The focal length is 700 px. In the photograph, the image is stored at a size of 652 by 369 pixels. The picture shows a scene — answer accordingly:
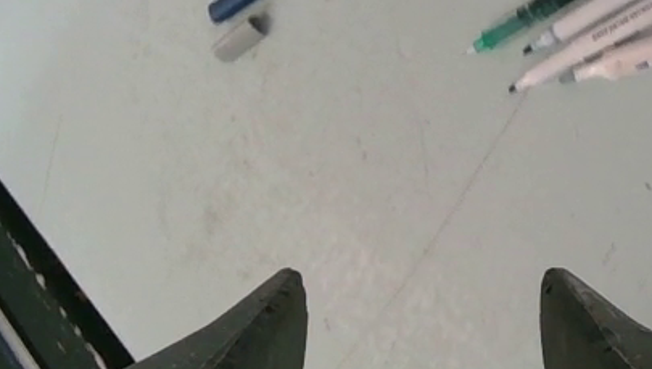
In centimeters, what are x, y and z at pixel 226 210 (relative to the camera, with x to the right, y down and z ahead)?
(-5.3, 1.4, 39.0)

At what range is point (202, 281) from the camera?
400 millimetres

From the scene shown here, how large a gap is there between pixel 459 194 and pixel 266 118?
119 millimetres

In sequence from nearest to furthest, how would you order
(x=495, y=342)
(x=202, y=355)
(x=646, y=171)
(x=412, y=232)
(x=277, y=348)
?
(x=202, y=355), (x=277, y=348), (x=646, y=171), (x=495, y=342), (x=412, y=232)

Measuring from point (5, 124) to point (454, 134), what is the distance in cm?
34.8

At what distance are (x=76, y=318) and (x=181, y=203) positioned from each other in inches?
4.80

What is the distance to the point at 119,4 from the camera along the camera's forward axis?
1.463 feet

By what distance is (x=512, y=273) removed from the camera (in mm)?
290

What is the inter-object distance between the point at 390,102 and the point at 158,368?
9.74 inches

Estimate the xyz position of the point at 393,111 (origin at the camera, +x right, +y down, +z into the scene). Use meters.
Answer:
(0.033, -0.034, 0.328)

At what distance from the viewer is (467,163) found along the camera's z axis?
304 millimetres

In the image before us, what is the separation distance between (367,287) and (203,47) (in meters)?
0.17

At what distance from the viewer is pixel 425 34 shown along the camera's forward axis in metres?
0.32

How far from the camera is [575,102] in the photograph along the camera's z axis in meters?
0.28

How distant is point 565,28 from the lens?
0.27 meters

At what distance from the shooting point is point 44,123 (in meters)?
0.49

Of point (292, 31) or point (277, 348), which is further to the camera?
point (292, 31)

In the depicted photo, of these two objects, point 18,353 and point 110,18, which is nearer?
point 110,18

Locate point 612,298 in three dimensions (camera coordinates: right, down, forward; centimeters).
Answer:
(11.5, 4.6, 26.5)

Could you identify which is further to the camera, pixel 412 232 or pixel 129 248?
pixel 129 248

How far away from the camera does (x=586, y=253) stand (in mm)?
271

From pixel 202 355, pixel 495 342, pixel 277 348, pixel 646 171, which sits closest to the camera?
pixel 202 355

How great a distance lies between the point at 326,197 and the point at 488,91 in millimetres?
99
